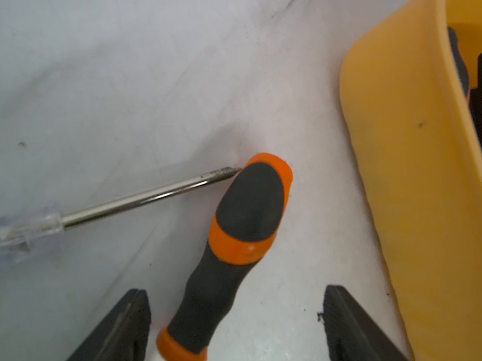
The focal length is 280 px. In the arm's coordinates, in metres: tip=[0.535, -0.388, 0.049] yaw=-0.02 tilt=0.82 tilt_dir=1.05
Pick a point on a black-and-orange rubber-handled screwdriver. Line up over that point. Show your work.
Black-and-orange rubber-handled screwdriver: pixel (230, 248)
Going straight down, the gripper lands at: (225, 296)
Offset right in the picture ≈ 0.002 m
Offset up in the picture ≈ 0.015 m
Picture right, in the arm's axes = (cos(yaw), sin(yaw)) = (cos(-0.02), sin(-0.02)) = (1.000, -0.020)
Picture up, in the arm's axes = (-sin(yaw), cos(yaw)) = (0.020, 1.000)
Move = offset right * picture right + offset up * picture up = 0.002 * (1.000, -0.020) + 0.015 * (0.020, 1.000) = (0.002, 0.015) m
New position = tip + move = (0.535, -0.388) + (0.002, 0.015) = (0.537, -0.373) m
Length of the move = sqrt(0.002^2 + 0.015^2) = 0.015 m
Lined up before the move (within 0.02 m)? 0.015 < 0.02, so yes
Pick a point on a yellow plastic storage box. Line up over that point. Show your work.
Yellow plastic storage box: pixel (398, 148)
Going straight down, the gripper lands at: (225, 296)
Offset right in the picture ≈ 0.083 m
Offset up in the picture ≈ 0.053 m
Picture right, in the arm's axes = (cos(yaw), sin(yaw)) = (cos(-0.02), sin(-0.02)) = (1.000, -0.020)
Picture up, in the arm's axes = (-sin(yaw), cos(yaw)) = (0.020, 1.000)
Move = offset right * picture right + offset up * picture up = 0.083 * (1.000, -0.020) + 0.053 * (0.020, 1.000) = (0.084, 0.051) m
New position = tip + move = (0.535, -0.388) + (0.084, 0.051) = (0.619, -0.337) m
Length of the move = sqrt(0.084^2 + 0.051^2) = 0.098 m
Lined up before the move (within 0.02 m)? 0.098 >= 0.02, so no
